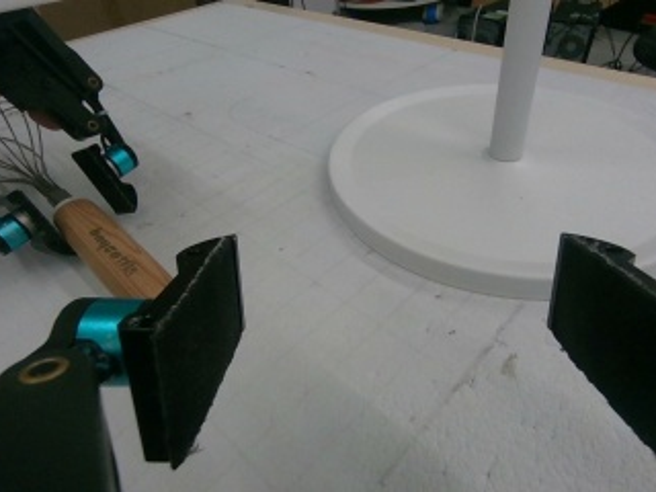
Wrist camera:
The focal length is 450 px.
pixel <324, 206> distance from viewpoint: 25.0 centimetres
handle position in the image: <111, 251>
